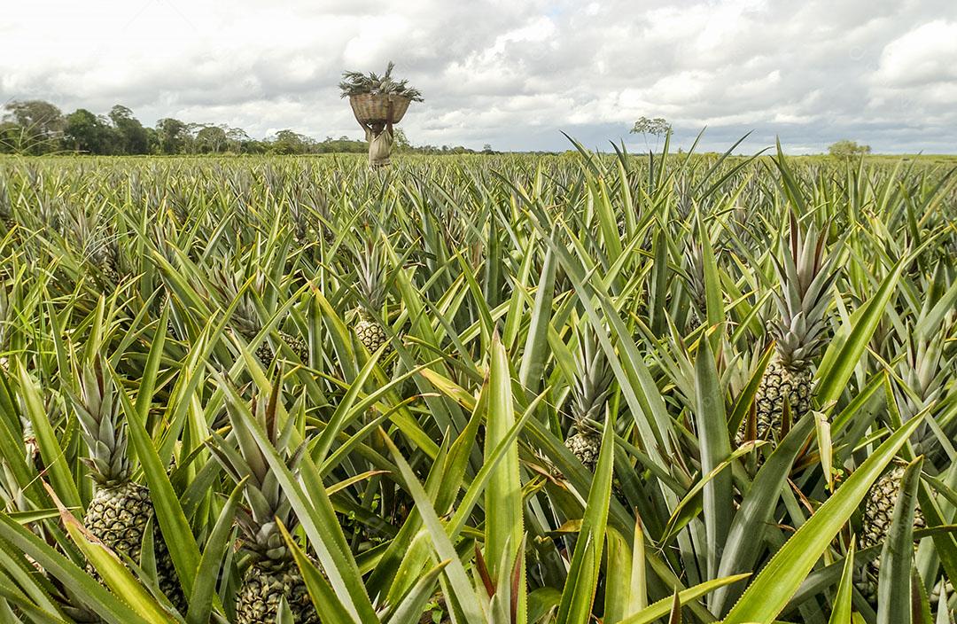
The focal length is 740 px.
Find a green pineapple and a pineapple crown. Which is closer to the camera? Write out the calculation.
Green pineapple: pixel (115, 481), depth ≈ 105.3 cm
Pineapple crown: pixel (260, 471), depth ≈ 86.6 cm
Comparison: 86.6 < 105.3
Answer: pineapple crown
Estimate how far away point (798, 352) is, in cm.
130.9
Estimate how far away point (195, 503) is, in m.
1.108
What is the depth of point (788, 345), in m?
1.321
